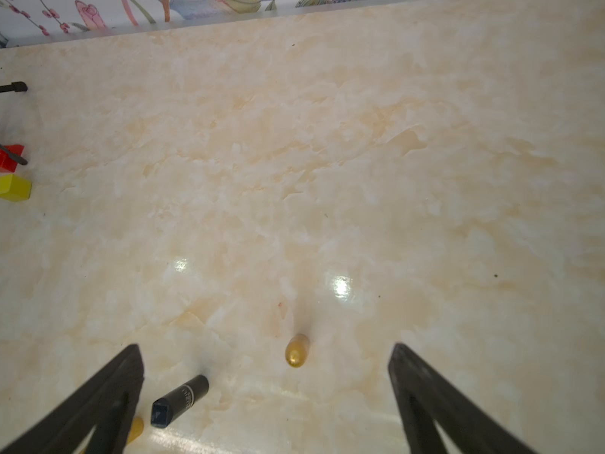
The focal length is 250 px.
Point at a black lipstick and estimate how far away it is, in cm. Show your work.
Pixel: (180, 400)
Endpoints: (150, 422), (206, 378)
Span in pixels = √((206 - 150)² + (422 - 378)²) = 71 px
True span ≈ 7.0 cm
Distance from the camera = focal length · true span / span in pixels = 250 · 7.0 / 71 = 24.6 cm
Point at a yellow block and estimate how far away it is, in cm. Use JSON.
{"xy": [13, 187], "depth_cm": 38.6}
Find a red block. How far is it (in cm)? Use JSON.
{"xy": [5, 157], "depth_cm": 41.6}
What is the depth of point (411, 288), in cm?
26.4
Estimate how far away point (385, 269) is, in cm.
27.3
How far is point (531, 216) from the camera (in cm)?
26.0
